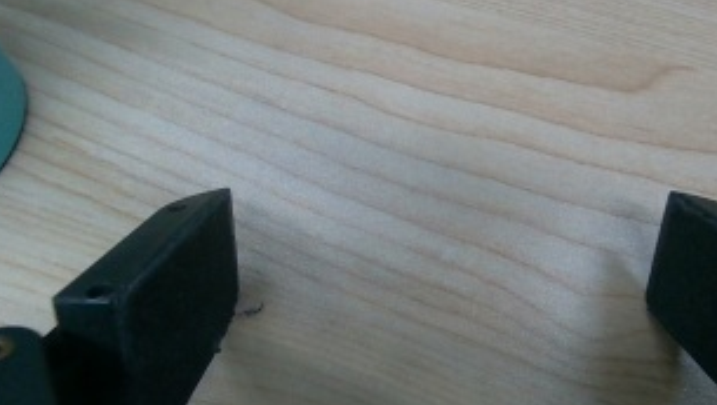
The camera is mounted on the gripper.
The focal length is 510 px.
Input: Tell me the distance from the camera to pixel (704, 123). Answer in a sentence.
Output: The distance between the lens and pixel (704, 123) is 120 mm.
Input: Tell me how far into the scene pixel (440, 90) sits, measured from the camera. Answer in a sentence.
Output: The distance between the camera and pixel (440, 90) comes out to 129 mm.
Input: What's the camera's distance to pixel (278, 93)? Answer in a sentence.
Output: Measured from the camera, pixel (278, 93) is 131 mm away.
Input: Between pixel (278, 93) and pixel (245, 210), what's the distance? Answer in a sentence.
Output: The real-world distance between pixel (278, 93) and pixel (245, 210) is approximately 33 mm.
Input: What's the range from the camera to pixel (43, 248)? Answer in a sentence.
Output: The distance between the camera and pixel (43, 248) comes out to 119 mm.
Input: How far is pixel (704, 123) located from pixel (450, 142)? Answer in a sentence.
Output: Taking depth into account, pixel (704, 123) and pixel (450, 142) are 63 mm apart.
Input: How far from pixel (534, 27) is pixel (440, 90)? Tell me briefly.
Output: Straight-line distance, pixel (440, 90) to pixel (534, 27): 33 mm.
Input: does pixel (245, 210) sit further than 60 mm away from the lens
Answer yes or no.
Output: Yes
